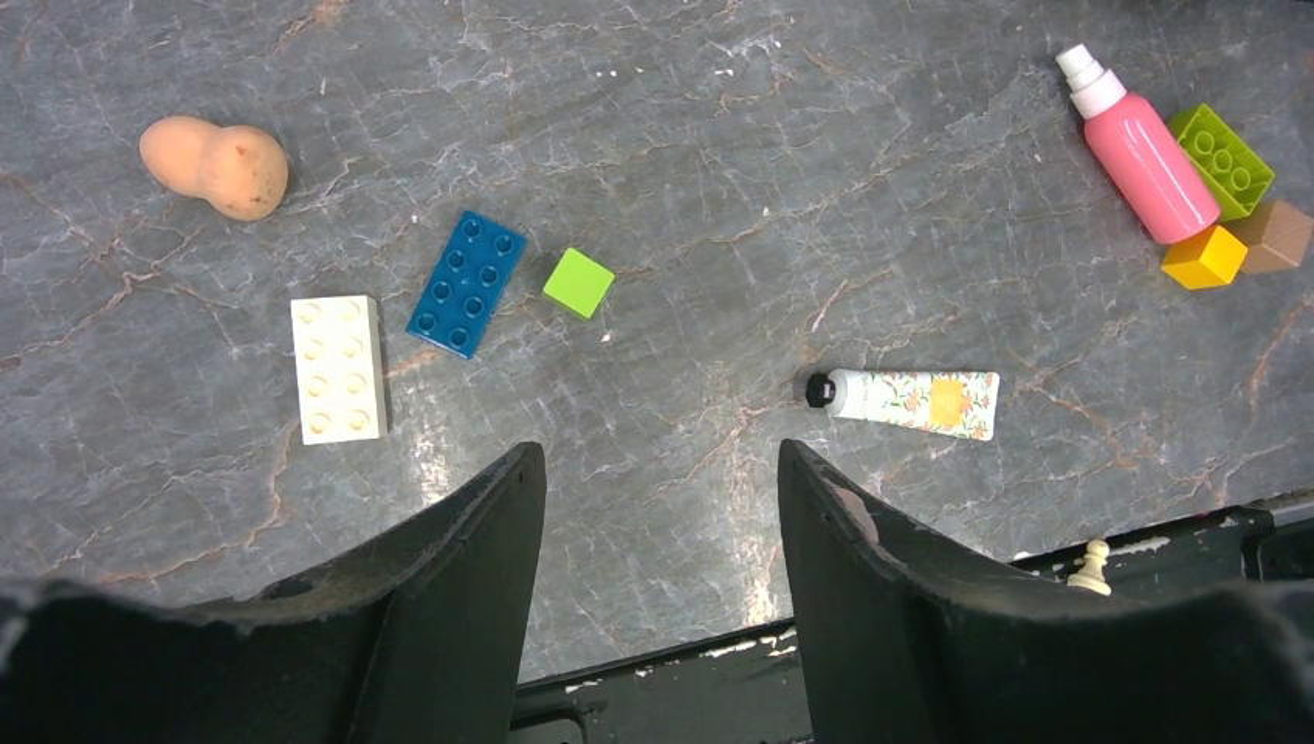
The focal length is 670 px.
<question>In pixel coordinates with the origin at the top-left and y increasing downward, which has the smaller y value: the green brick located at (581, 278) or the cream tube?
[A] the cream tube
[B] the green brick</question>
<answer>B</answer>
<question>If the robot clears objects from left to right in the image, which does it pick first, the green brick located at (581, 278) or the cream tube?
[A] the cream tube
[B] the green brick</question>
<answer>B</answer>
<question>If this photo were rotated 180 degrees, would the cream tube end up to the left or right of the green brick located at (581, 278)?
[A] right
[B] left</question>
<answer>B</answer>
